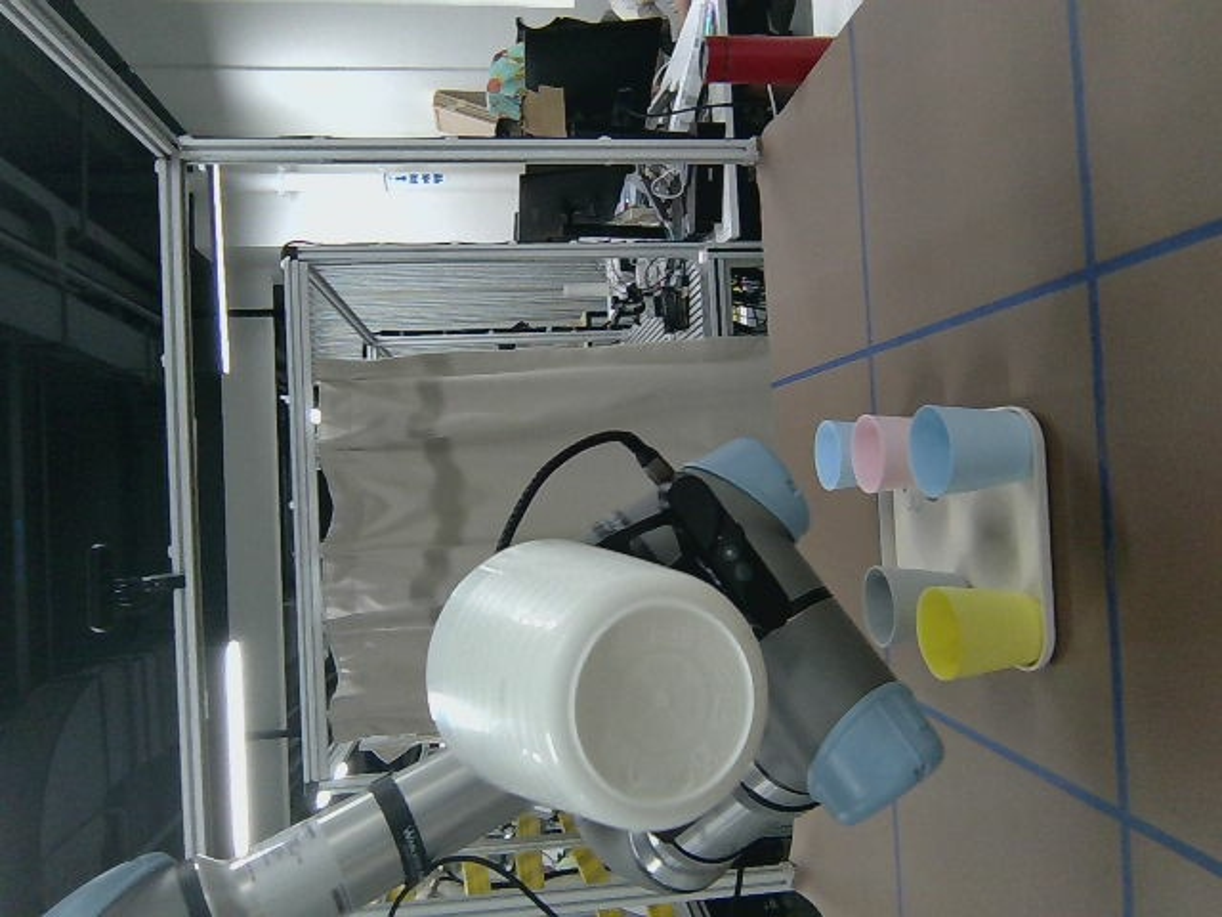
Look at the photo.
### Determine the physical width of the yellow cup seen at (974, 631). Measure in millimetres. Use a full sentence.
The width of the yellow cup seen at (974, 631) is 66 millimetres.

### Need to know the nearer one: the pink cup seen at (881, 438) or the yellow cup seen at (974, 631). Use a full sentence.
For the pink cup seen at (881, 438) versus the yellow cup seen at (974, 631), closer to the camera is the yellow cup.

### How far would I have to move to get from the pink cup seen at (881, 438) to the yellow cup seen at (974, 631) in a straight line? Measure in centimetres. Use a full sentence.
A straight line from the pink cup seen at (881, 438) to the yellow cup seen at (974, 631) would be 20.0 centimetres long.

